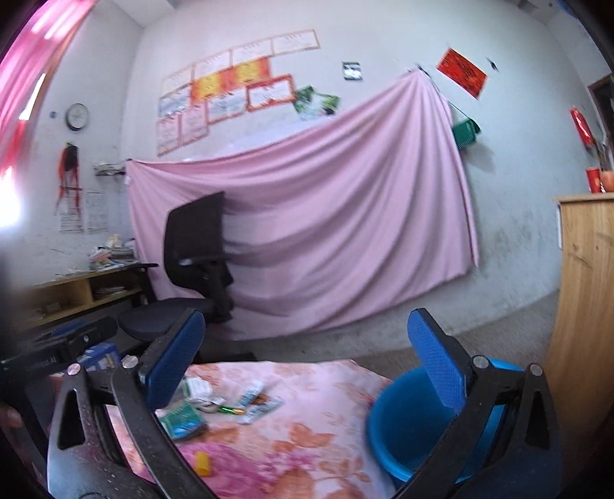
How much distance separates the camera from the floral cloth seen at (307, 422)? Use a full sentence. The floral cloth seen at (307, 422) lies at roughly 233 mm from the camera.
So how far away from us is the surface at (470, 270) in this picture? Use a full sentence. In camera coordinates, the surface at (470, 270) has a depth of 1042 mm.
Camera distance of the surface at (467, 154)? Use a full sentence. In this image, the depth of the surface at (467, 154) is roughly 1003 mm.
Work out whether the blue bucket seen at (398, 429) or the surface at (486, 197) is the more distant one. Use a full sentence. Between the blue bucket seen at (398, 429) and the surface at (486, 197), the object deeper in the scene is the surface at (486, 197).
